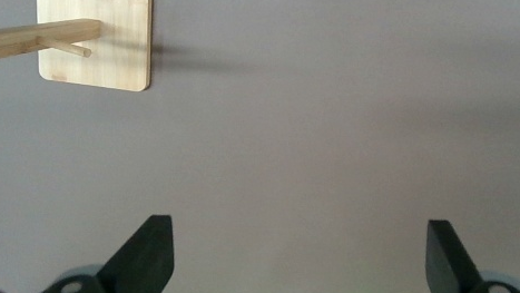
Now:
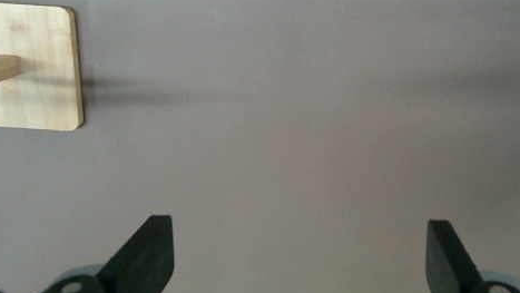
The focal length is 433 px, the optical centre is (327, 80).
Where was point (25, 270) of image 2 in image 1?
[82, 218]
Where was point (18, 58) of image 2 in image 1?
[100, 22]
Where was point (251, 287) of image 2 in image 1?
[285, 252]
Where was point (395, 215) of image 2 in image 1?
[426, 192]
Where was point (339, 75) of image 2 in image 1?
[383, 55]
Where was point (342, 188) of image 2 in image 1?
[378, 163]
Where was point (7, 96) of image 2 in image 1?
[86, 56]
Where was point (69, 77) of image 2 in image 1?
[142, 42]
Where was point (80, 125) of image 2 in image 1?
[147, 87]
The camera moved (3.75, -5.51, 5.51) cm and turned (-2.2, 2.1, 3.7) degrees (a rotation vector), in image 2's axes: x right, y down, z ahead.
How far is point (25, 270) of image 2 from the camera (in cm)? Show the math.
In image 1: (82, 218)
Lens distortion: small
With the camera's turn undone = (82, 218) rotated by (2.2, -2.1, -3.7) degrees = (73, 219)
Parallax in y = 219 − 270 = -51 px
Pixels from centre = 219 − 80 = 139 px
Depth = (focal length × move down − pixels from centre × move ahead) / parallax = (433 × (-5.51) − 139 × 5.51) / (-51) = (-2385.83 − 765.89) / (-51) = -3151.72 / (-51) = 61.8 cm
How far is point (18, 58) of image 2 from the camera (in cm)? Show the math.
In image 1: (100, 22)
Lens distortion: small
With the camera's turn undone = (100, 22) rotated by (2.2, -2.1, -3.7) degrees = (74, 19)
Parallax in x = 74 − 18 = 56 px
Pixels from centre = 74 − 327 = -253 px
Depth = (focal length × move right − pixels from centre × move ahead) / parallax = (433 × 3.75 − (-253) × 5.51) / 56 = (1623.75 − (-1394.03)) / 56 = 3017.78 / 56 = 53.9 cm
